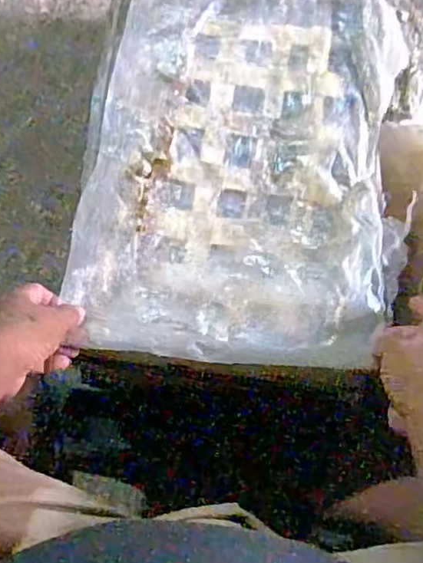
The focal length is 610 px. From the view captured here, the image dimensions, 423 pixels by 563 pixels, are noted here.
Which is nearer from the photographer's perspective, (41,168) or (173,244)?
(173,244)

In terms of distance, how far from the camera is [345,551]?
512 mm

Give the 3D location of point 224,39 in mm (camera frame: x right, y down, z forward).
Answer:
(17, -309, 767)

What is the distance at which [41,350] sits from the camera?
22.05 inches

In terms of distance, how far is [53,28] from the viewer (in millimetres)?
1065

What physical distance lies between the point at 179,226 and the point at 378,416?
0.30m

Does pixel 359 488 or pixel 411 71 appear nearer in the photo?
pixel 359 488

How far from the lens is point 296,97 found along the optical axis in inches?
29.54

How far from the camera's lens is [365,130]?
0.73 m

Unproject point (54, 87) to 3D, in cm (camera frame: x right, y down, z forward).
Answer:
(-27.1, -33.5, 103.5)

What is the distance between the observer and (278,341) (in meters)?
0.65

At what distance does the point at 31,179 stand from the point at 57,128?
103 mm

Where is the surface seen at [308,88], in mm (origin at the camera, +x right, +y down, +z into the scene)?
(121, -242, 753)

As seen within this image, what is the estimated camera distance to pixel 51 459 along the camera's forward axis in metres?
0.57

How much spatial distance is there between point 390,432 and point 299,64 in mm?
463

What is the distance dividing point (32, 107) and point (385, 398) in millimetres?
774

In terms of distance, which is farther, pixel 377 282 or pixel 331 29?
pixel 331 29

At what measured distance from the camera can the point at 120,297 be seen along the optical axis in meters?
0.65

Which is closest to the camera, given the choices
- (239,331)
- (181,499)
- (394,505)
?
(394,505)

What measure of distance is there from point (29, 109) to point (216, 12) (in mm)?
412

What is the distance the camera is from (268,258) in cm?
68.8

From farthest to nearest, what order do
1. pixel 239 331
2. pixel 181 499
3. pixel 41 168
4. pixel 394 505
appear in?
pixel 41 168 → pixel 239 331 → pixel 181 499 → pixel 394 505

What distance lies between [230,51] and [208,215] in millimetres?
224
